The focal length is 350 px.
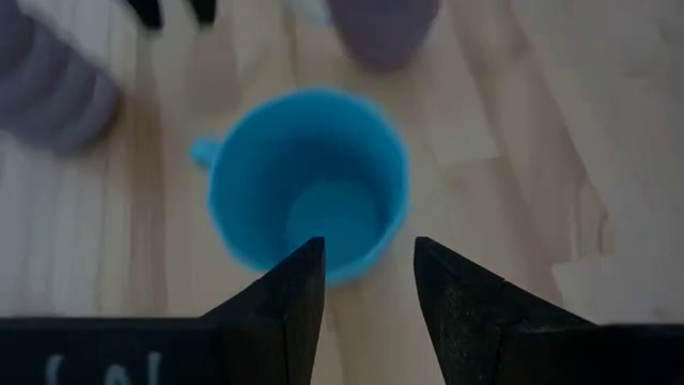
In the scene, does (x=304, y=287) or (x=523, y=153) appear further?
(x=523, y=153)

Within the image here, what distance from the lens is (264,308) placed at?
0.06 metres

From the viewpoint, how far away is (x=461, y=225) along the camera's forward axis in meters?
0.23

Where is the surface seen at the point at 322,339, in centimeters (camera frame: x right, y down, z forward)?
(-1.4, 9.0, 21.7)

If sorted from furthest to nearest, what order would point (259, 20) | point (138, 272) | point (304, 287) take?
point (259, 20) > point (138, 272) > point (304, 287)

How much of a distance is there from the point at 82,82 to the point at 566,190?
13.76 inches

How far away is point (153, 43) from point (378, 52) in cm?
21.1

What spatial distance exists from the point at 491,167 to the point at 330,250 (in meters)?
0.12

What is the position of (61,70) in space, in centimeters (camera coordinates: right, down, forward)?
(-19.3, -8.6, 23.3)

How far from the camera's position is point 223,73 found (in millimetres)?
289

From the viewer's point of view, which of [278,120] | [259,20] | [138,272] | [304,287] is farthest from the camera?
[259,20]

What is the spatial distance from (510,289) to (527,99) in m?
0.23

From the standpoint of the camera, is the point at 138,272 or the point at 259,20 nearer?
the point at 138,272

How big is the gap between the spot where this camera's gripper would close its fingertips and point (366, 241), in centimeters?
12.1

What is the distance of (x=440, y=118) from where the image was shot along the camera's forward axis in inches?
10.08

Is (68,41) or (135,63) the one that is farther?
(135,63)

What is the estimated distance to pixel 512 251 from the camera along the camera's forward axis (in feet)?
0.73

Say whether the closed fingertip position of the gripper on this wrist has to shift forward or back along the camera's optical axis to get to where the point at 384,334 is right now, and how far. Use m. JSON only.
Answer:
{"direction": "forward", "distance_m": 0.105}

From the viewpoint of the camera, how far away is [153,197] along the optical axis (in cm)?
26.0

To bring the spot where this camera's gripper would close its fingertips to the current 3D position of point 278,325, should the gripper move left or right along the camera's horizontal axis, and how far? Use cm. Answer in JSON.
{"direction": "left", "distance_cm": 2.1}

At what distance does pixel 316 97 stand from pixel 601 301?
0.675 ft

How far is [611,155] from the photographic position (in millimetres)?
234

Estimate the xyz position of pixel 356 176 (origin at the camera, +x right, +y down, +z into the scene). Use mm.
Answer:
(8, -12, 228)

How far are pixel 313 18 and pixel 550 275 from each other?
0.27 meters

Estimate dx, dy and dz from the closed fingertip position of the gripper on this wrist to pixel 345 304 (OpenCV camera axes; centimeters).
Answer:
(-0.9, 5.0, 11.3)

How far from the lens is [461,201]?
0.772 ft

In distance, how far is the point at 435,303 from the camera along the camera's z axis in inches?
3.49
